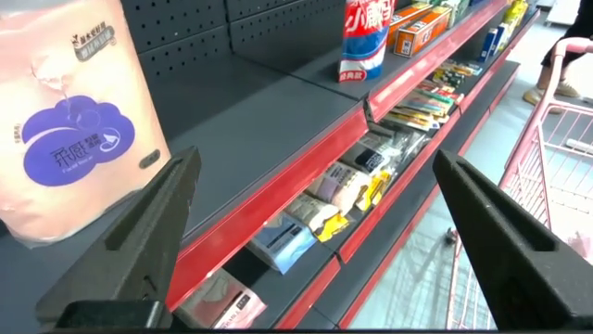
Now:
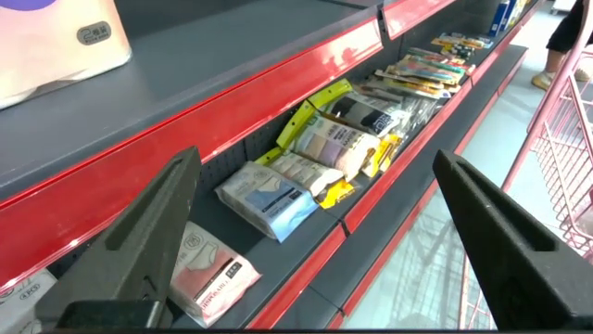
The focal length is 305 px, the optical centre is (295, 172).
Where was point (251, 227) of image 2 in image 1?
[257, 260]
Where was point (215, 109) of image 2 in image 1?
[238, 216]
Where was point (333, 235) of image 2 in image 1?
[330, 264]
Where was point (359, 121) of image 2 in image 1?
[353, 159]
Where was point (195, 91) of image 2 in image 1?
[224, 206]
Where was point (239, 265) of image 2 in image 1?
[248, 298]
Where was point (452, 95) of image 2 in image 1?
[441, 125]
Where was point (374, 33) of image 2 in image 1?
[361, 122]
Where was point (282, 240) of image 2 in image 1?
[284, 272]
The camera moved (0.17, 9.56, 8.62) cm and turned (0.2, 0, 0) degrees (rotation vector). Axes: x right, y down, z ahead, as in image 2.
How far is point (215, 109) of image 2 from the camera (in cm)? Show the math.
Same point in image 1: (238, 216)
Lens distortion: small
Corrected for the turn = (238, 216) rotated by (-0.2, 0, 0) degrees = (238, 217)
Parallax in y = 217 − 109 = 108 px
Pixels from centre = 217 − 172 = 45 px
Depth = (focal length × move down − pixels from centre × move ahead) / parallax = (305 × 9.56 − 45 × 8.62) / 108 = (2915.8 − 387.9) / 108 = 2527.9 / 108 = 23.4 cm
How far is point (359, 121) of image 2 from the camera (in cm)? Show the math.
Same point in image 1: (353, 159)
Lens distortion: small
Corrected for the turn = (353, 159) rotated by (-0.2, 0, 0) degrees = (353, 160)
Parallax in y = 160 − 121 = 39 px
Pixels from centre = 160 − 172 = -12 px
Depth = (focal length × move down − pixels from centre × move ahead) / parallax = (305 × 9.56 − (-12) × 8.62) / 39 = (2915.8 − (-103.44)) / 39 = 3019.24 / 39 = 77.4 cm
